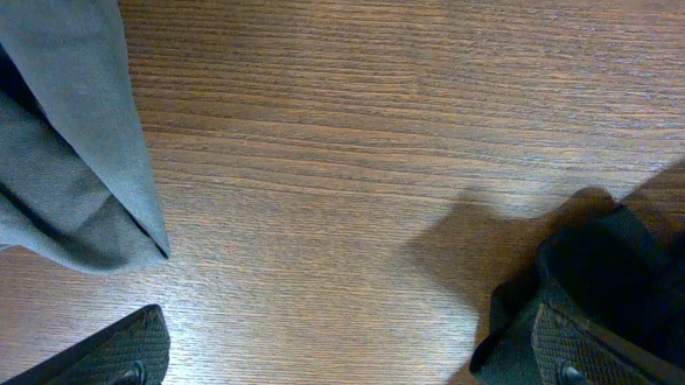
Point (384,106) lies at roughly 17.9 cm from the camera.
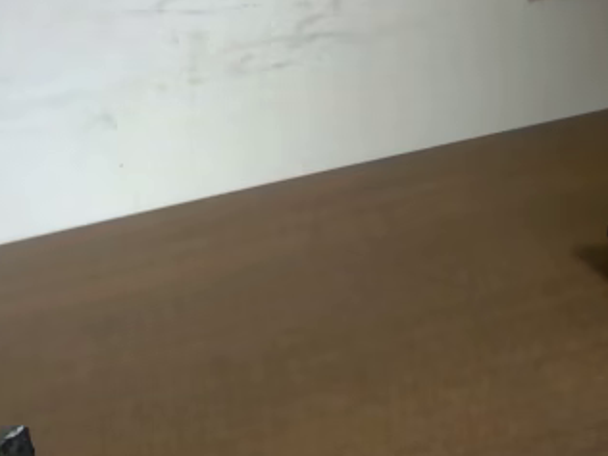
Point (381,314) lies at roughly 40.9 cm from the camera.
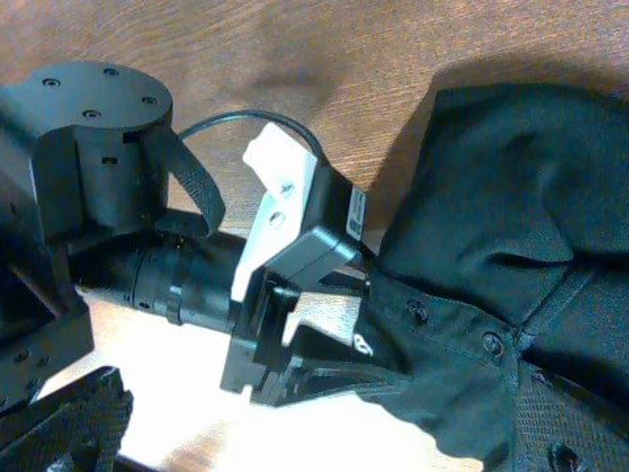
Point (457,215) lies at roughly 20.5 cm from the camera.
